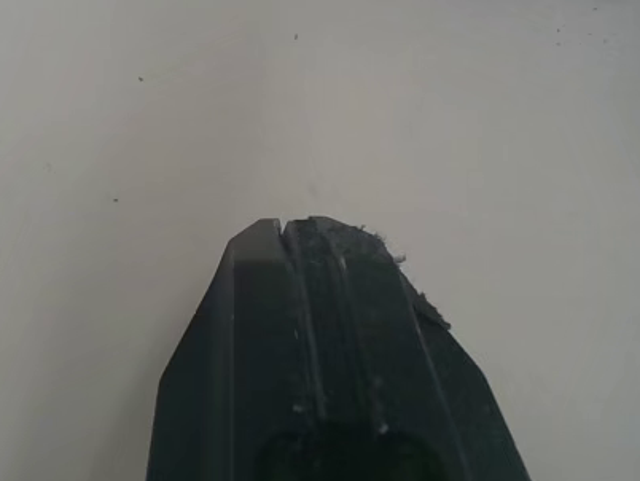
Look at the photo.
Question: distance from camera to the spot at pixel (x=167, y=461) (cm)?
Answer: Approximately 6.1 cm.

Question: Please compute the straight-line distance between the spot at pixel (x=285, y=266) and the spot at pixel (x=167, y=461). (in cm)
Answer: Looks like 2.4 cm.

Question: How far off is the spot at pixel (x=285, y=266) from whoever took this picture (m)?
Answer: Its depth is about 0.072 m.

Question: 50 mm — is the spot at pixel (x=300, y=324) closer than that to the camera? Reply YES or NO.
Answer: NO

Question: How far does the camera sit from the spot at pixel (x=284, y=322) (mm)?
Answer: 65 mm, roughly.

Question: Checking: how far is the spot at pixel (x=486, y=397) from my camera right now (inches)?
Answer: I'd estimate 2.6 in.

